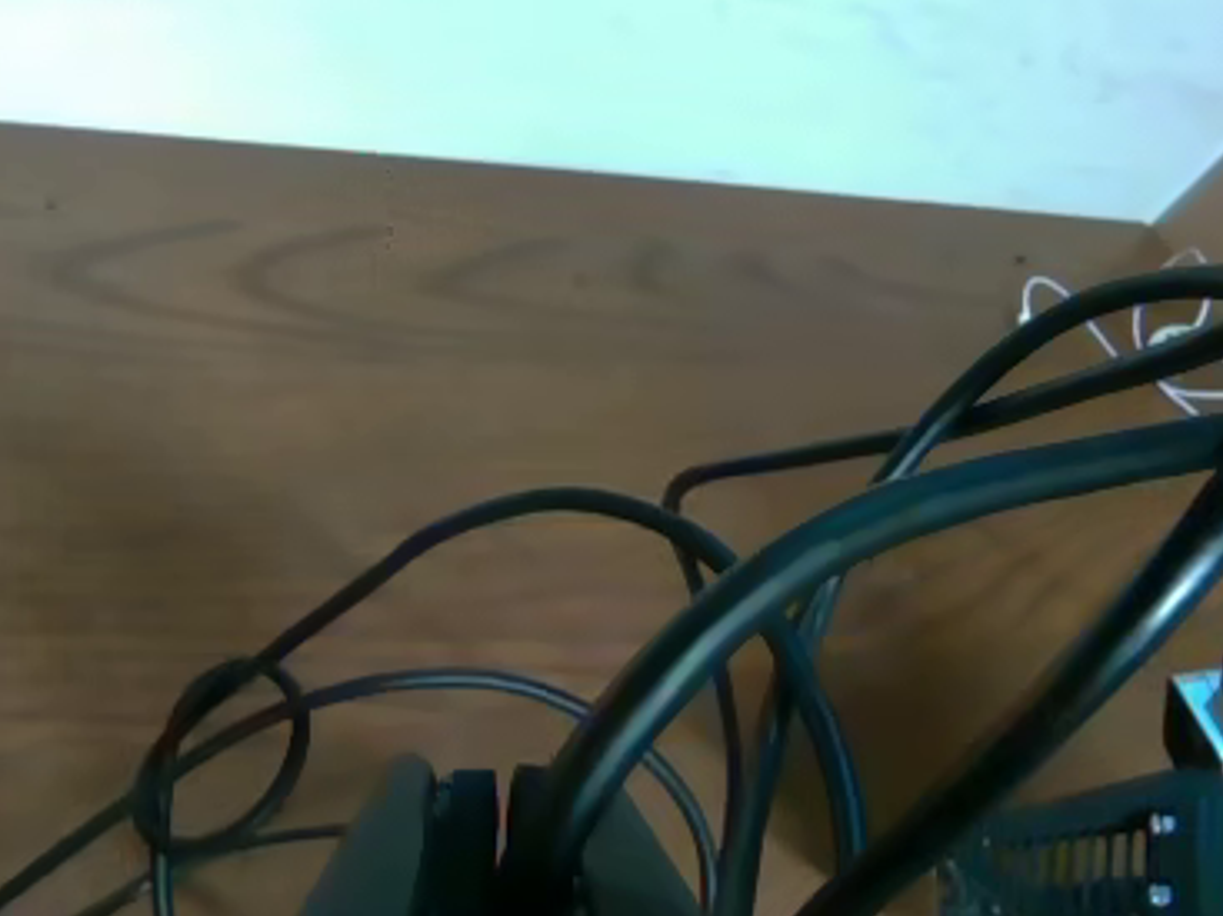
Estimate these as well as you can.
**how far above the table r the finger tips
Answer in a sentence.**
The tool tip's height over the table is 32.6 centimetres.

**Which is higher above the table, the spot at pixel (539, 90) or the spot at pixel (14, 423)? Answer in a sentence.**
Of the spot at pixel (539, 90) and the spot at pixel (14, 423), the spot at pixel (539, 90) is higher.

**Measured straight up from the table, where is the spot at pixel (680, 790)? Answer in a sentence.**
Relative to the table, the height of the spot at pixel (680, 790) is 1.7 centimetres.

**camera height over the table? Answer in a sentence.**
The camera is 41.7 centimetres above the table.

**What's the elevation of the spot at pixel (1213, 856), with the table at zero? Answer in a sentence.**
Relative to the table, the height of the spot at pixel (1213, 856) is 21.2 centimetres.

